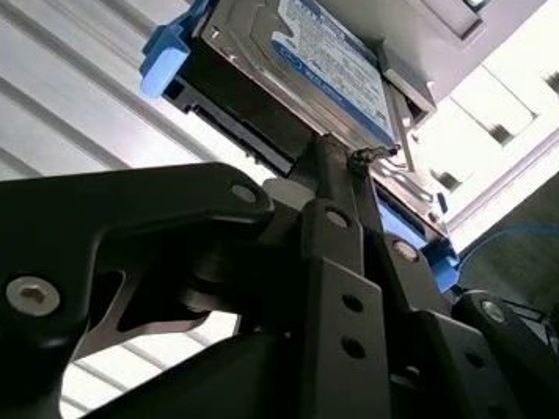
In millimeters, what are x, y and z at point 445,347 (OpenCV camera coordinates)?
(24, 20, 91)

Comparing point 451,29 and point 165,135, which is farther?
point 165,135

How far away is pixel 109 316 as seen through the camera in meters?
0.10

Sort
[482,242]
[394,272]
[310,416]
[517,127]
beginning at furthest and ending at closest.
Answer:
[482,242], [517,127], [394,272], [310,416]

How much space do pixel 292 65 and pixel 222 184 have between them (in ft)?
0.34

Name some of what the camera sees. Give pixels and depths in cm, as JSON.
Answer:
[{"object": "disk", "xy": [303, 49], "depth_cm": 22.7}]

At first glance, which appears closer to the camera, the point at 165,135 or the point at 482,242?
the point at 165,135

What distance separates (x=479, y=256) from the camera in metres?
1.37

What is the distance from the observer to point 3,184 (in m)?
0.09

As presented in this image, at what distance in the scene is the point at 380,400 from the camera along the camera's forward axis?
7.7 centimetres

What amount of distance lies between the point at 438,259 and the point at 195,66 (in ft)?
0.32

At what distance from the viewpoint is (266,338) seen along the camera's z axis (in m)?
0.09

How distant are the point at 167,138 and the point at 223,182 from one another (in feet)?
0.84

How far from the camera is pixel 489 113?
1.122 feet

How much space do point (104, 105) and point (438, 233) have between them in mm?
220

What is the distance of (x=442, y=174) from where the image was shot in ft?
1.19

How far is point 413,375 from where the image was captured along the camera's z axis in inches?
3.70

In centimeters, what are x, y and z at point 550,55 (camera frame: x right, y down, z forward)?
(14.2, -8.1, 32.4)
